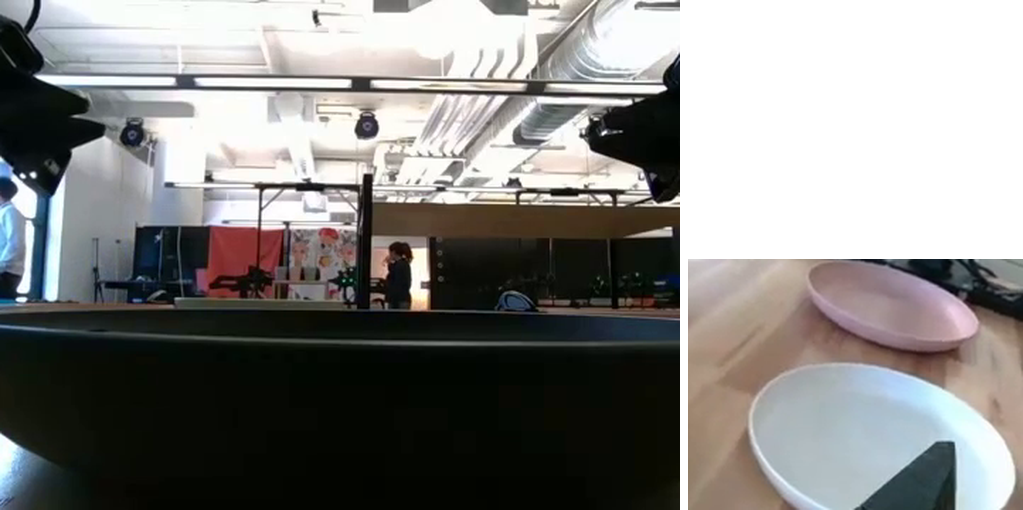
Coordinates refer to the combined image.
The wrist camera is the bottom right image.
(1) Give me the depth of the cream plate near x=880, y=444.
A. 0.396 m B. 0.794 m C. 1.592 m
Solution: A.
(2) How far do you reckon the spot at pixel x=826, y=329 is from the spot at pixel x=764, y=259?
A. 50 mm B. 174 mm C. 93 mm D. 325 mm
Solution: B.
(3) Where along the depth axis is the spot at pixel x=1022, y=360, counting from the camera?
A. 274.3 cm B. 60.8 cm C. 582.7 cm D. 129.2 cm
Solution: B.
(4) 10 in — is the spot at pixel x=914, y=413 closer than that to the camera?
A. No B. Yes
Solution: A.
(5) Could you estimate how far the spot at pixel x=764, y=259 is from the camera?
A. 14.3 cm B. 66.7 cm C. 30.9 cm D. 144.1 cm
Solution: B.
